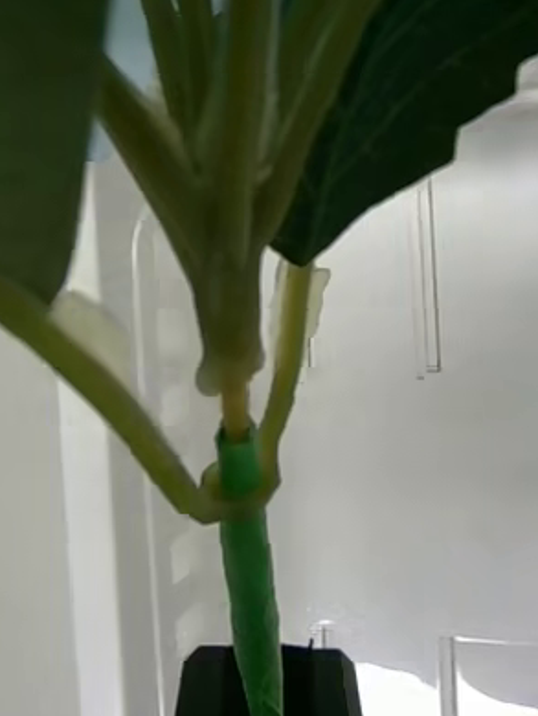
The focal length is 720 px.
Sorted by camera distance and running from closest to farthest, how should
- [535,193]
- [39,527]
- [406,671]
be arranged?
[535,193] → [406,671] → [39,527]

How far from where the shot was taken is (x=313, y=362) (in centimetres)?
29.0

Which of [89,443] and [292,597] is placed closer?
[89,443]

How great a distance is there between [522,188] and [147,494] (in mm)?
171

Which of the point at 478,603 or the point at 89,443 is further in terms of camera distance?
the point at 478,603

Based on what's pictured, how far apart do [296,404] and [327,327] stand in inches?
1.34

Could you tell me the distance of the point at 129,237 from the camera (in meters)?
0.216

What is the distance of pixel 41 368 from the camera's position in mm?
341

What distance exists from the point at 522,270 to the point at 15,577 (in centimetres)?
26.8

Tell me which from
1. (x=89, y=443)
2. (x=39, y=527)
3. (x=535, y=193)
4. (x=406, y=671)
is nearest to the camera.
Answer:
(x=89, y=443)

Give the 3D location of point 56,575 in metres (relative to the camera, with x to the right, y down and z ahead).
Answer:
(-0.099, 0.101, 0.342)

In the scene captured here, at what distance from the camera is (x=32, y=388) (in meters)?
0.337

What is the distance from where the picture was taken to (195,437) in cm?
25.0

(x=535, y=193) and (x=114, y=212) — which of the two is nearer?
(x=114, y=212)

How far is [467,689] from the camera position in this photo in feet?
0.935

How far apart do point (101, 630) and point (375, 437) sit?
0.126 m

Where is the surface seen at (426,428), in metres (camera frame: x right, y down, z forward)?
(0.061, 0.027, 0.280)

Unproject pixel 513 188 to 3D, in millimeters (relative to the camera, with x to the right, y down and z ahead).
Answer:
(90, -63, 262)

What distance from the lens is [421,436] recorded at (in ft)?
0.921

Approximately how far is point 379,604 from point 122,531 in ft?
0.419

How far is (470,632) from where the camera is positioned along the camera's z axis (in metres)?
0.282

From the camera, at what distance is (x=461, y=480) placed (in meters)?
0.278

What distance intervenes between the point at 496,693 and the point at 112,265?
0.711 feet
